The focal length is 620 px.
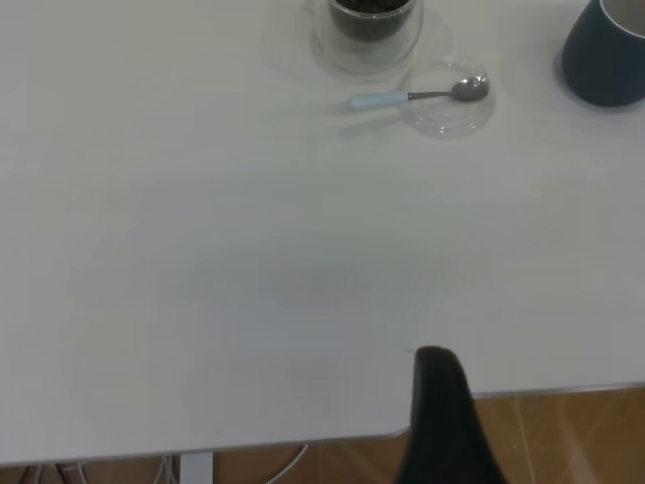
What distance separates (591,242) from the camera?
20.52 inches

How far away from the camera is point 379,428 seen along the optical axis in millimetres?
454

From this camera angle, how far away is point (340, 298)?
0.496 m

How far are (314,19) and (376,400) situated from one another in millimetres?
382

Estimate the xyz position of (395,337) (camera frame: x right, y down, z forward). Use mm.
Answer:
(52, 69, 483)

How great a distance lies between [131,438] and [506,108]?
42.8 cm

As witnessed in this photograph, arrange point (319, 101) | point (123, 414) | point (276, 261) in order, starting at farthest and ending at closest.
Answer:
point (319, 101) → point (276, 261) → point (123, 414)

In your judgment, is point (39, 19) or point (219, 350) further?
point (39, 19)

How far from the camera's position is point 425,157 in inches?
21.85

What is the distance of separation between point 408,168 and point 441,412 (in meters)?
0.466

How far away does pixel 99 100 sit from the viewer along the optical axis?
1.887ft

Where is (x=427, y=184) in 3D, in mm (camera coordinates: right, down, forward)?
(87, -57, 544)

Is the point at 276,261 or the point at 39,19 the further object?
the point at 39,19

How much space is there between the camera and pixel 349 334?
0.484 m

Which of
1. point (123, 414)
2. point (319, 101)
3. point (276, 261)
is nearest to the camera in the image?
point (123, 414)

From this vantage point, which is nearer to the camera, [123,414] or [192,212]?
[123,414]

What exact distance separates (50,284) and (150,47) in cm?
25.2

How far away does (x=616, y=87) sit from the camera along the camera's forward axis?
545mm

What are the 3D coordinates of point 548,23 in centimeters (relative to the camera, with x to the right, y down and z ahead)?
(22.0, -22.6, 62.4)

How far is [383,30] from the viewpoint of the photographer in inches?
21.42

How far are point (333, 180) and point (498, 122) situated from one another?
165 millimetres

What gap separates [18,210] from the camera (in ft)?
1.724

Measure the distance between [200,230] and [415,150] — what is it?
0.670 ft
